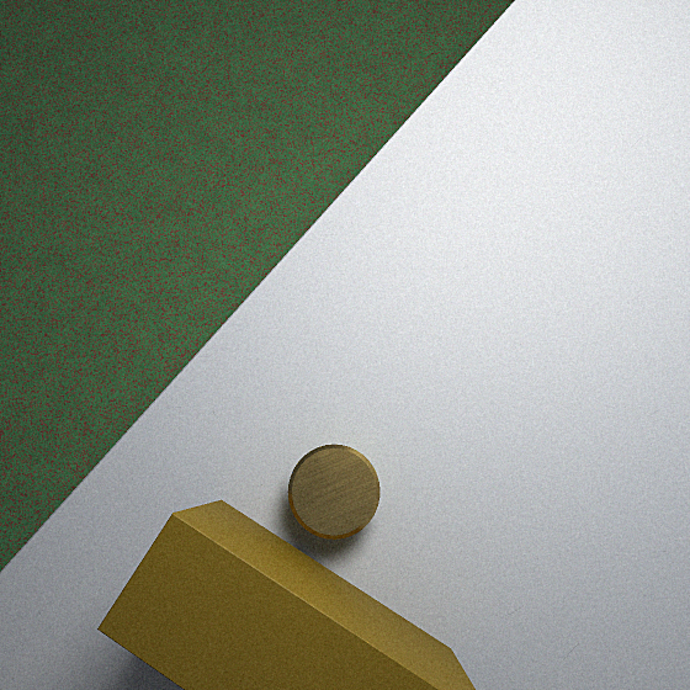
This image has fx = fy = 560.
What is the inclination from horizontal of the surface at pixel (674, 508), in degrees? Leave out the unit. 0
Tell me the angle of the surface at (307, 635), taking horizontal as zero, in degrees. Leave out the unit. 0
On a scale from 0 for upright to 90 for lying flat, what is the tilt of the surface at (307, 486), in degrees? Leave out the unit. 90
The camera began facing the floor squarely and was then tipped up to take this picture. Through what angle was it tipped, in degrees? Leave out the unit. 12
